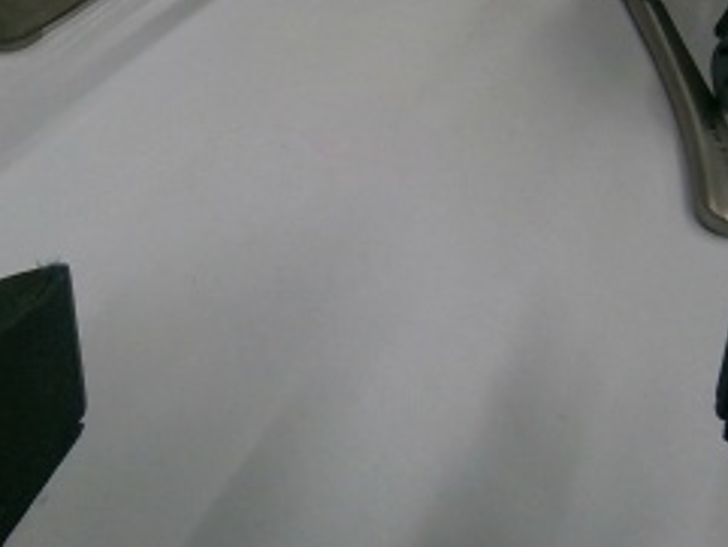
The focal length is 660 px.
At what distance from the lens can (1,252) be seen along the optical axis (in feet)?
0.512

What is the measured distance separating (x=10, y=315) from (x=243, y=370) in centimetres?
7.8

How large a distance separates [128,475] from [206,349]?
0.031 m

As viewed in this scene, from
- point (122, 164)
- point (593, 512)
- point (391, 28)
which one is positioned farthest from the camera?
point (391, 28)

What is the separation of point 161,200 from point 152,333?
4.0 centimetres

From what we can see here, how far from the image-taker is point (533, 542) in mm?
131

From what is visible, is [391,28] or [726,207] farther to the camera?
[391,28]

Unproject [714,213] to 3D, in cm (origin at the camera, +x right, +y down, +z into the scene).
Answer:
(9.7, -1.7, 18.3)

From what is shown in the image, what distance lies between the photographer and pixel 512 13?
0.776 feet

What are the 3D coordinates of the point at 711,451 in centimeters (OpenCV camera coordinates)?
(7.6, 3.9, 14.7)

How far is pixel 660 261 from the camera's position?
0.579 ft

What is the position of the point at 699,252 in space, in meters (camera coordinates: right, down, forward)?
(0.090, -0.006, 0.180)

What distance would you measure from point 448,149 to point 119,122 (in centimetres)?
9.6

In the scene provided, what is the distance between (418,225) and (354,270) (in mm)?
23

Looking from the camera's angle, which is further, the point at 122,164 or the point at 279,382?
the point at 122,164

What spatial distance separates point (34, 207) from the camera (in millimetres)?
164

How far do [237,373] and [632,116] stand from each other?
150 mm

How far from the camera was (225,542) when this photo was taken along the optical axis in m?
0.125

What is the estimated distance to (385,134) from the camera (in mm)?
194

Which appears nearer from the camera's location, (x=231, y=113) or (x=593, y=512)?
(x=593, y=512)

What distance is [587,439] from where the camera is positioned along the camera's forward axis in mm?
145

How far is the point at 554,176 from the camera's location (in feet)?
0.624

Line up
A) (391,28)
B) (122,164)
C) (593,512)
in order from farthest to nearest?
(391,28) > (122,164) > (593,512)
